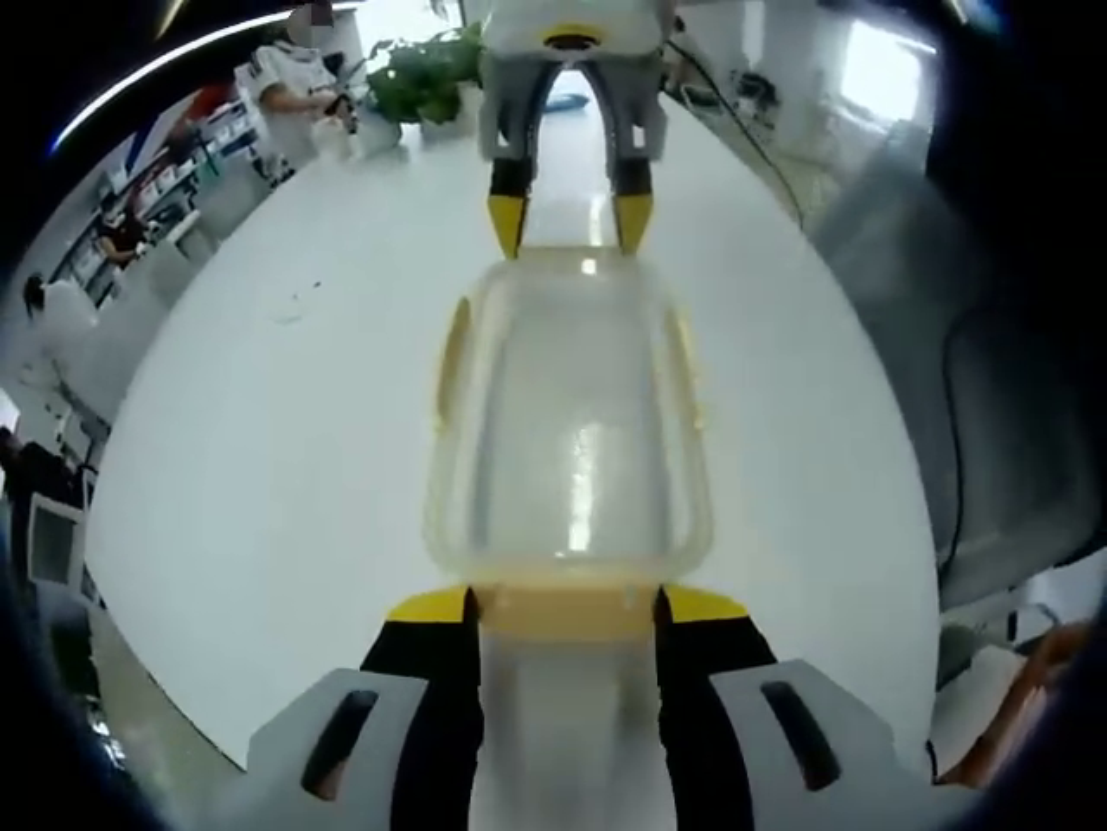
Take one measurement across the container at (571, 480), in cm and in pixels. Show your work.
Actual size: about 16.2 cm
Edge pixels: (438, 419), (699, 419)
Apparent size = 699 - 438 = 261 px
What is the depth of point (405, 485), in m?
0.215
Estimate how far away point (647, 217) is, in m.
0.179
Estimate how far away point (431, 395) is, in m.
0.244
